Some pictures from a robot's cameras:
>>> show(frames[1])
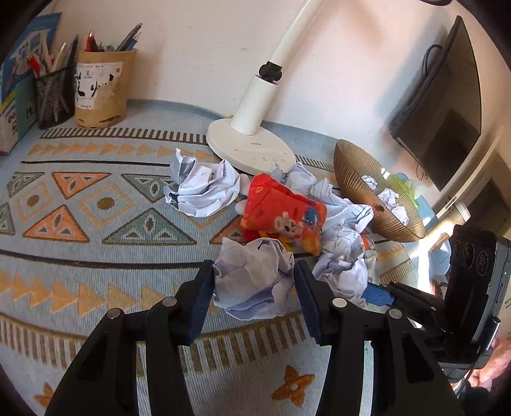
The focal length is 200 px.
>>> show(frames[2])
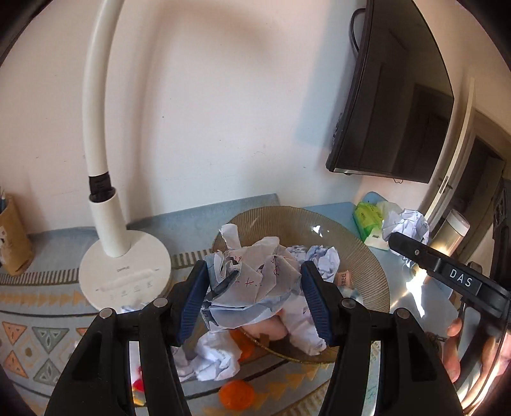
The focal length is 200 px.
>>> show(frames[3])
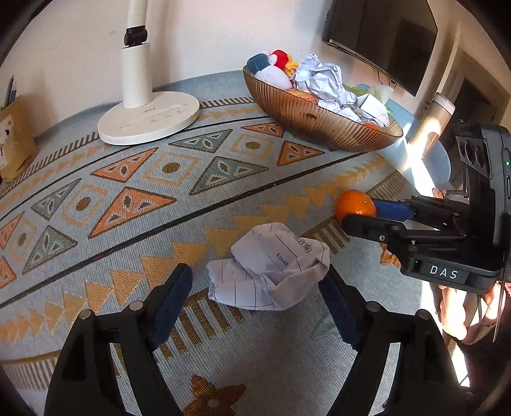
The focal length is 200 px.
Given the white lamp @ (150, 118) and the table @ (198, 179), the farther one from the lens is the white lamp.
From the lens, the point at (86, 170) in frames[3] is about 16 cm away.
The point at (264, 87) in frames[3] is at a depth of 19 cm.
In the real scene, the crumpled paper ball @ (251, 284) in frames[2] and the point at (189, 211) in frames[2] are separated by 29 cm, point to point.
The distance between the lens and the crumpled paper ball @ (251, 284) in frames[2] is 11 cm.
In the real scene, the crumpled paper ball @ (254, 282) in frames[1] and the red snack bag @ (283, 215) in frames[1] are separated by 9 cm, point to point.
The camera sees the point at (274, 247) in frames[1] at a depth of 11 cm.
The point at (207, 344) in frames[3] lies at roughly 10 cm from the camera.
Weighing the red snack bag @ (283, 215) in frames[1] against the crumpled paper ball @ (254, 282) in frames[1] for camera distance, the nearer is the crumpled paper ball.
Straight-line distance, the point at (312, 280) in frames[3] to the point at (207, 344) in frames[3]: 7 cm.
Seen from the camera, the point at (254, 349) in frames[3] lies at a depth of 10 cm.
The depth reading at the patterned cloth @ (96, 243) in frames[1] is 13 cm.
